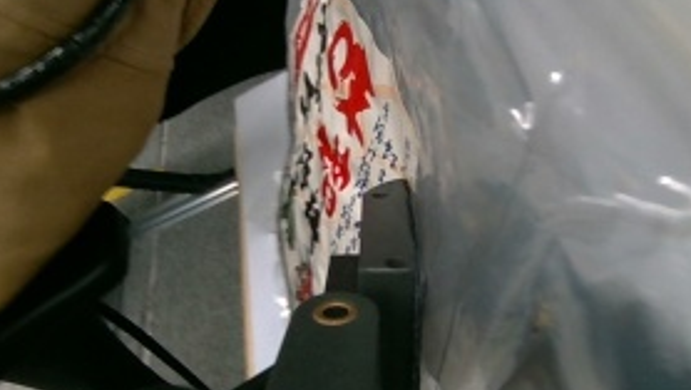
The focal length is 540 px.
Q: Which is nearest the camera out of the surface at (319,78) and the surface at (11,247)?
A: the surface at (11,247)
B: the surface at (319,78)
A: B
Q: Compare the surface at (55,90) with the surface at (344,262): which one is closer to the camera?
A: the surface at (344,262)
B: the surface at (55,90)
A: A
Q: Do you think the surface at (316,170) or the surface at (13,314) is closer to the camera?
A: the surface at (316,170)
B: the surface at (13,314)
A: A
